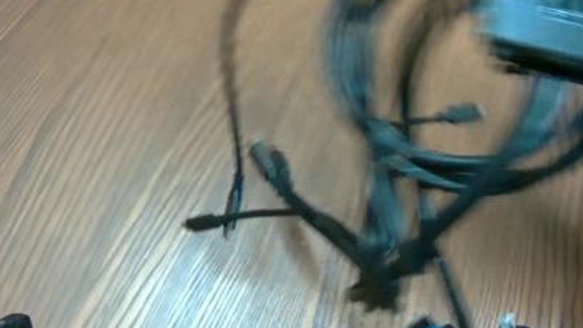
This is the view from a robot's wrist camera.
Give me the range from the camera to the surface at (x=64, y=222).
0.384m.
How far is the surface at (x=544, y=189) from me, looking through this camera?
0.410m.
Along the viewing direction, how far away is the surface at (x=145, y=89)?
0.442m.
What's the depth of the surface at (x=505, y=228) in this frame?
0.394m.
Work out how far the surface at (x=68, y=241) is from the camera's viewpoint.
0.377m.
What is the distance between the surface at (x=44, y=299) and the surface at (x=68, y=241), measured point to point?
0.048m.
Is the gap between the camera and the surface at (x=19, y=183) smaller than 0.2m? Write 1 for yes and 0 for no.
0
